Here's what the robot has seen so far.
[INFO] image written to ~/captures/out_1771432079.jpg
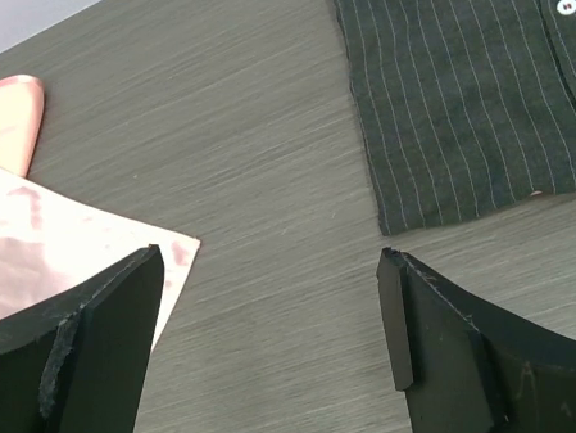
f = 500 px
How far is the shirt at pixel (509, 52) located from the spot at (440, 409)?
288 mm
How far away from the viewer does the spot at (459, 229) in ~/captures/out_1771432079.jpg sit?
336 mm
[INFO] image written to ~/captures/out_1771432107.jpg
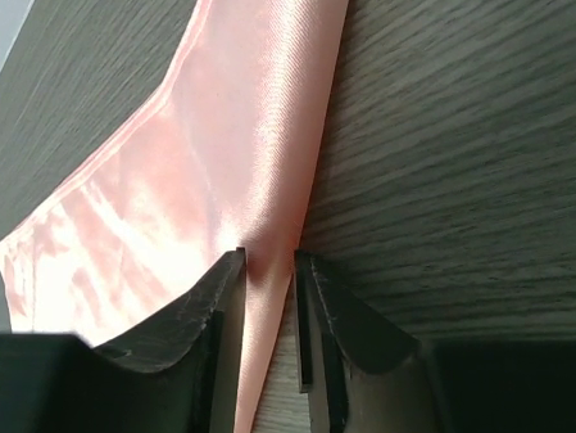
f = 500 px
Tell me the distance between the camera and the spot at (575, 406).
32 mm
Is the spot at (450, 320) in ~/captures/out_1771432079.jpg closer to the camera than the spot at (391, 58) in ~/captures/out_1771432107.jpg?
yes
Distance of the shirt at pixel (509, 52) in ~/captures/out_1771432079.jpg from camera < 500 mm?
yes
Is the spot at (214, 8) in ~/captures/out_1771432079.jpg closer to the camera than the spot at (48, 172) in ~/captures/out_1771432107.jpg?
no
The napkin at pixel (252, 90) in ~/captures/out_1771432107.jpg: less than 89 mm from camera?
no
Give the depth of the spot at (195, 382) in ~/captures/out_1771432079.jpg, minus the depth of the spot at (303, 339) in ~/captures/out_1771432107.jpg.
212 mm
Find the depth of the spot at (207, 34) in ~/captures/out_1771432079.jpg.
495 mm
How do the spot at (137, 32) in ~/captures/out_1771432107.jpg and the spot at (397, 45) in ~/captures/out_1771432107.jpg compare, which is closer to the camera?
the spot at (397, 45) in ~/captures/out_1771432107.jpg
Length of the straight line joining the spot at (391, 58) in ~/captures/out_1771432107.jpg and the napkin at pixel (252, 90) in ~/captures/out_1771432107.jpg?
44 mm
